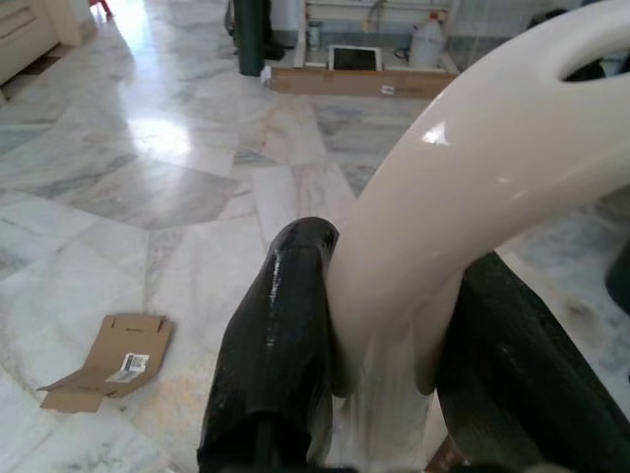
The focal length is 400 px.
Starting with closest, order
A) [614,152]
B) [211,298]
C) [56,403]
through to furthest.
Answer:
[614,152]
[56,403]
[211,298]

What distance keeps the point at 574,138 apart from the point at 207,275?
1001mm

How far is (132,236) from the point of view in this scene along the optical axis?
1094 mm

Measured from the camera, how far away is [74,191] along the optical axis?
1229mm

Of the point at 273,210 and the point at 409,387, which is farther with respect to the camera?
the point at 273,210

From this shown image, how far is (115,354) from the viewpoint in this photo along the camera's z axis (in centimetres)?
83.3

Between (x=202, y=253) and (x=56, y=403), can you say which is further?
(x=202, y=253)

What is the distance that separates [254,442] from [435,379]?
36 mm

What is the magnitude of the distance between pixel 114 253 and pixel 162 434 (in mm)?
504

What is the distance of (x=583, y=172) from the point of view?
0.063 meters

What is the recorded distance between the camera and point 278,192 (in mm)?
1250

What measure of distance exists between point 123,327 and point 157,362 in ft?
0.397

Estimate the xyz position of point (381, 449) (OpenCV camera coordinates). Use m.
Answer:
(0.015, 0.049, 0.089)

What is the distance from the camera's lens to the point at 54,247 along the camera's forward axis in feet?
3.465

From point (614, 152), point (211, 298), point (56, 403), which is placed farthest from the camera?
point (211, 298)

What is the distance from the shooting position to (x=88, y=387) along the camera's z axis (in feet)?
2.515

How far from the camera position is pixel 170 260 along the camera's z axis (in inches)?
40.77

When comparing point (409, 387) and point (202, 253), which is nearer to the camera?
point (409, 387)

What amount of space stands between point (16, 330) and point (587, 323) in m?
1.302

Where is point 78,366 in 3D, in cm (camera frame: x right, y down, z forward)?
(-49.6, 28.2, 82.8)

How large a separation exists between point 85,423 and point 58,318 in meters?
0.268

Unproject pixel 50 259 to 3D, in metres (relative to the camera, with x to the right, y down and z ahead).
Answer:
(-0.686, 0.075, 1.027)

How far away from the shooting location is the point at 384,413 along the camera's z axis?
79 mm
